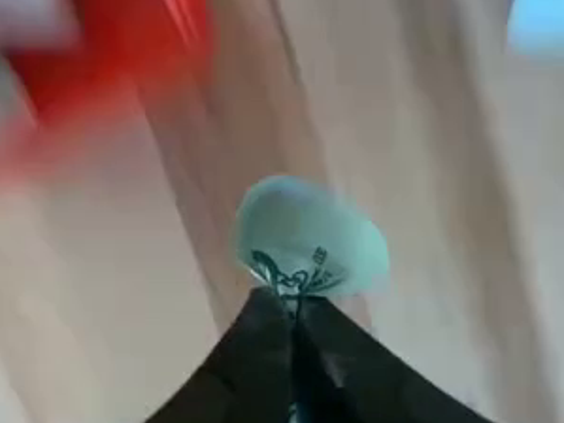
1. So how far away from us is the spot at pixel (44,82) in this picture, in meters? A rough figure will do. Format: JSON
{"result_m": 0.16}
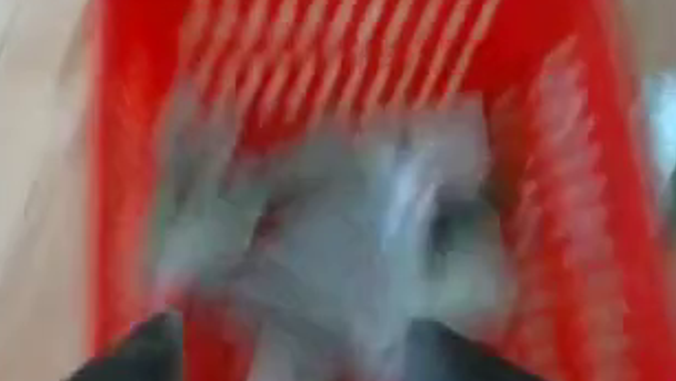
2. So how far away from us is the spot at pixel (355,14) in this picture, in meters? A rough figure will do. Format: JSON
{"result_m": 0.17}
